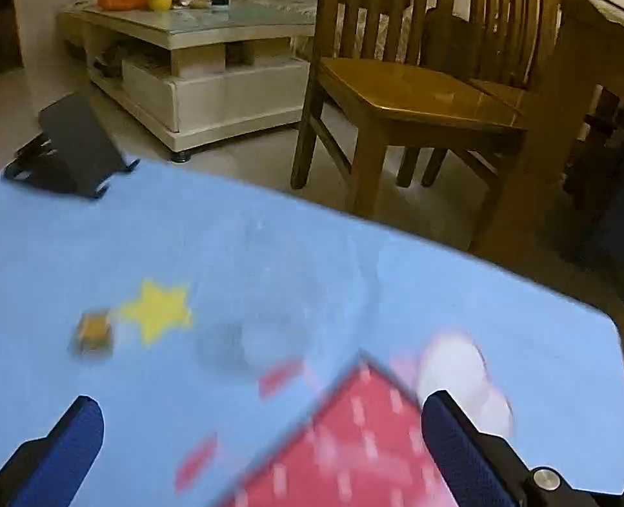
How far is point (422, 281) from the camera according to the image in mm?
275

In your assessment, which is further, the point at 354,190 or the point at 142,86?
the point at 142,86

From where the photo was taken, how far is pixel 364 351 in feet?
0.737

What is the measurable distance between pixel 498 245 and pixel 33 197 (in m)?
0.814

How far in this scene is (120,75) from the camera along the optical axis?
1513 mm

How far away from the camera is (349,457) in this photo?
175mm

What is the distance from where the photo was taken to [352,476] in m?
0.167

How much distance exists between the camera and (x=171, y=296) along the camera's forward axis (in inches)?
9.38

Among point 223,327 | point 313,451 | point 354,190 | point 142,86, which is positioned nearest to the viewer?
point 313,451

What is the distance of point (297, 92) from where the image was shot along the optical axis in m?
1.431

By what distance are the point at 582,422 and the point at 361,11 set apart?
1.025m

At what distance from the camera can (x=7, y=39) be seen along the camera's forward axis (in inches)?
85.47

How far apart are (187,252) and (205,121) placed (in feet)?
3.613

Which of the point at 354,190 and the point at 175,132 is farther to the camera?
the point at 175,132

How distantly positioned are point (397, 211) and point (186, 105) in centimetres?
73.6

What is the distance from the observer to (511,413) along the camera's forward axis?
0.206 meters

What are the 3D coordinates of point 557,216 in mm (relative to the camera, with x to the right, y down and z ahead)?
(1011, -170, 1399)

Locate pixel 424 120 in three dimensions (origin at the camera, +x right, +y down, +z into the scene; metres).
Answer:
(0.204, -0.236, 0.660)

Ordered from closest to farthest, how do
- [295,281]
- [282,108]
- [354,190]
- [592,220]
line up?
1. [295,281]
2. [354,190]
3. [592,220]
4. [282,108]

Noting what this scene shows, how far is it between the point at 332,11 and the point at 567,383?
92.1 cm

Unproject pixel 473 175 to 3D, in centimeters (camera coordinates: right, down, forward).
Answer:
(63.8, -31.0, 144.7)

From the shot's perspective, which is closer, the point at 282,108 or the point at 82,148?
the point at 82,148

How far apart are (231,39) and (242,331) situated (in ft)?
3.850
